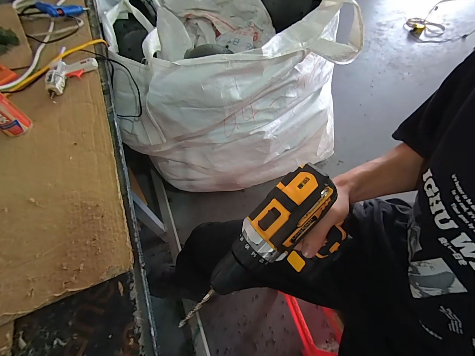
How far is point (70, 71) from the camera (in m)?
0.56
